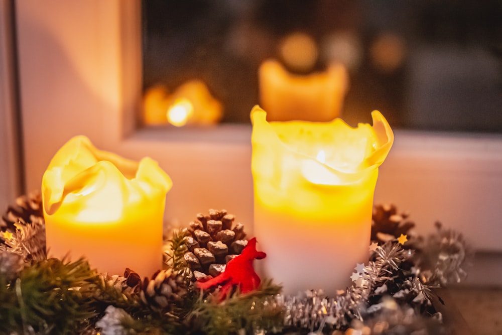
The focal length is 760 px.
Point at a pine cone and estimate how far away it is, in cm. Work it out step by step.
Location: (213, 243)
Opposite edges: (192, 278), (230, 214)
Size in pixels = sqrt((230 - 192)^2 + (278 - 214)^2) = 74 px
True size ≈ 4.2 cm
Depth = focal length * true size / size in pixels = 760 * 4.2 / 74 = 43.1 cm
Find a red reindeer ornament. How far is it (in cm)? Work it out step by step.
Location: (238, 272)
Opposite edges: (204, 289), (263, 252)
Size in pixels = sqrt((263 - 204)^2 + (289 - 252)^2) = 70 px
True size ≈ 3.7 cm
Depth = focal length * true size / size in pixels = 760 * 3.7 / 70 = 40.2 cm
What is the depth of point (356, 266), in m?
0.417
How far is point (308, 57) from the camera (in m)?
0.561
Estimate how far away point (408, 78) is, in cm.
55.8
